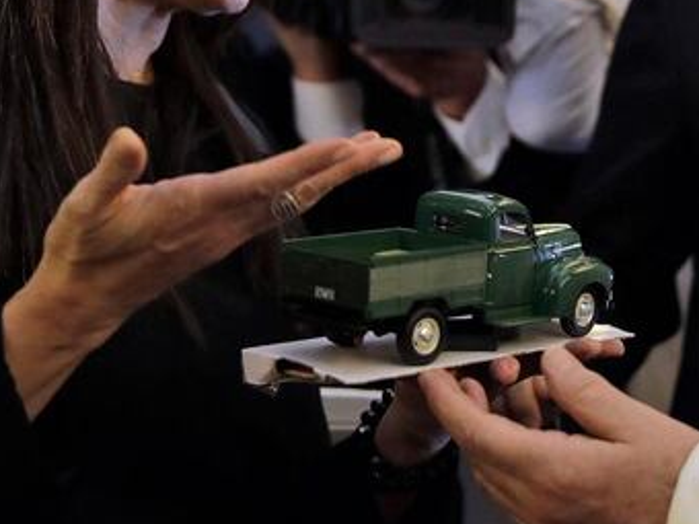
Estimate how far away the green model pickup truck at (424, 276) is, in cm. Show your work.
Opposite edges: (285, 303), (587, 251)
Actual span ≈ 30.9 cm
Span in pixels = √((587 - 285)² + (303 - 251)²) = 306 px
Focal length ≈ 1780 px
Distance = focal length · actual span / span in pixels = 1780 · 30.9 / 306 = 179.7 cm
